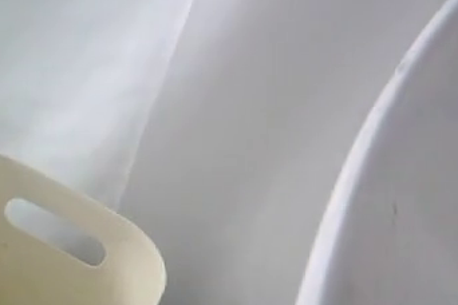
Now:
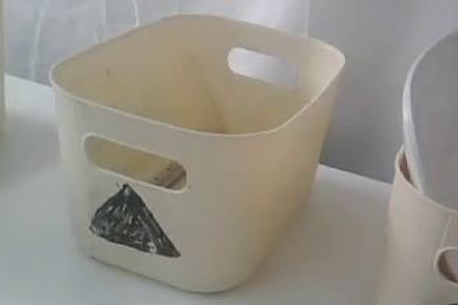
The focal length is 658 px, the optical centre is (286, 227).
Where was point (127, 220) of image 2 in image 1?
out of view
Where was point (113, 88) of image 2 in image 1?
out of view
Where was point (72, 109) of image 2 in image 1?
out of view
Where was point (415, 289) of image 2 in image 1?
out of view
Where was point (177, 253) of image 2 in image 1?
out of view
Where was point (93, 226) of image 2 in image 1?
out of view
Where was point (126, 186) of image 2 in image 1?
out of view
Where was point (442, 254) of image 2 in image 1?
out of view
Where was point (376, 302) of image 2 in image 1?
out of view
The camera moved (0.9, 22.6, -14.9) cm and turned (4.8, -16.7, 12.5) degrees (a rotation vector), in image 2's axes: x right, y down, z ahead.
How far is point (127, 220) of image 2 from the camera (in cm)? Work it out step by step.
Same point in image 1: out of view, so can't triangulate
Estimated depth ≈ 49.6 cm
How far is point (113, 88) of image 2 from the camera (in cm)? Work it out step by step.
Same point in image 1: out of view, so can't triangulate
Estimated depth ≈ 54.7 cm
